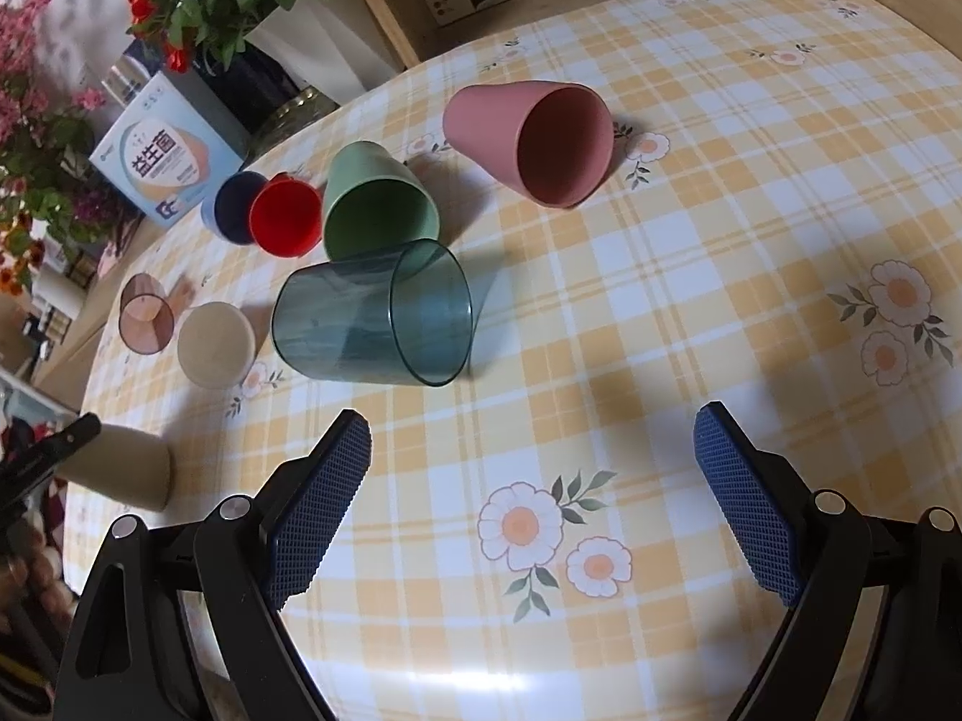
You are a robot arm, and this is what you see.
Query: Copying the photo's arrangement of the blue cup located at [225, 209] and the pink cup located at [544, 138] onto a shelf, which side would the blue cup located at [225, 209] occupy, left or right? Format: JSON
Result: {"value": "left"}
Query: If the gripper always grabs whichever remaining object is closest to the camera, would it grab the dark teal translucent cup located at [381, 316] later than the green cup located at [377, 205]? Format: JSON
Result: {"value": "no"}
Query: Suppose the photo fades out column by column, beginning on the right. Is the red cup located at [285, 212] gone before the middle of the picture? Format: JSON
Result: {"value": "no"}
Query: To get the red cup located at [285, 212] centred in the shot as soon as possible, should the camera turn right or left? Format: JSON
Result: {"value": "left"}
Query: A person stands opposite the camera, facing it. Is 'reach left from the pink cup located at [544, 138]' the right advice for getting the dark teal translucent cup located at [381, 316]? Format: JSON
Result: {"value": "no"}
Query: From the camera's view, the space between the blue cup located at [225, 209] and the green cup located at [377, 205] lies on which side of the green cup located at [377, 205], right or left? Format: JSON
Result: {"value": "left"}
